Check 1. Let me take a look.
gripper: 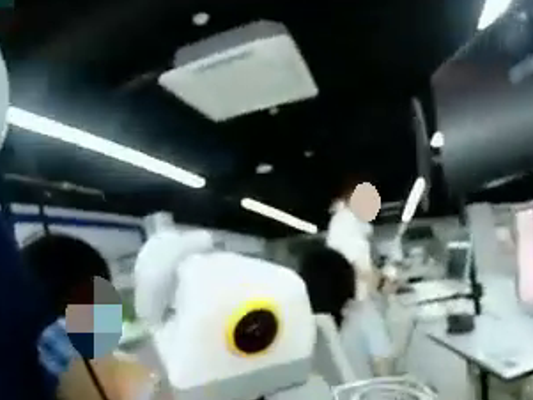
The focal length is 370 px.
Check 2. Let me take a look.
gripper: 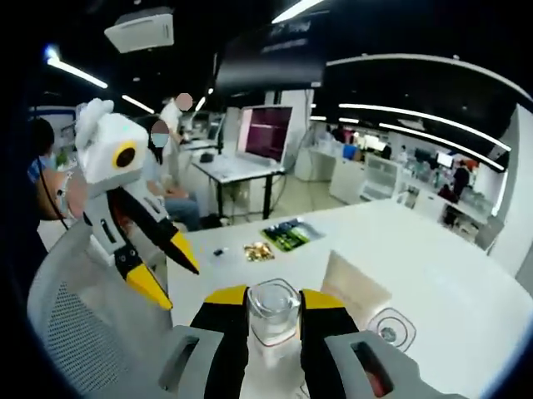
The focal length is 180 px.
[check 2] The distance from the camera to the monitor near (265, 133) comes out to 0.68 meters.
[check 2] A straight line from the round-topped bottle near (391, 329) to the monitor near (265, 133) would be 0.72 meters long.
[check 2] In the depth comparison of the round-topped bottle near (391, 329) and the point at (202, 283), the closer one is the round-topped bottle near (391, 329).
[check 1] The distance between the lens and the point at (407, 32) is 2.48 meters.
